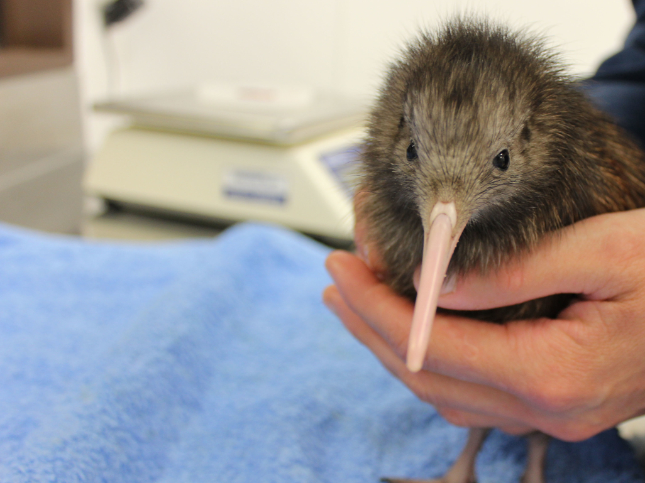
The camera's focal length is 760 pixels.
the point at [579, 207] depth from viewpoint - 43.9 cm
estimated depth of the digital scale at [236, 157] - 83.2 cm
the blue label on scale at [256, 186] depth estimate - 83.4 cm
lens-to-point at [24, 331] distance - 60.6 cm
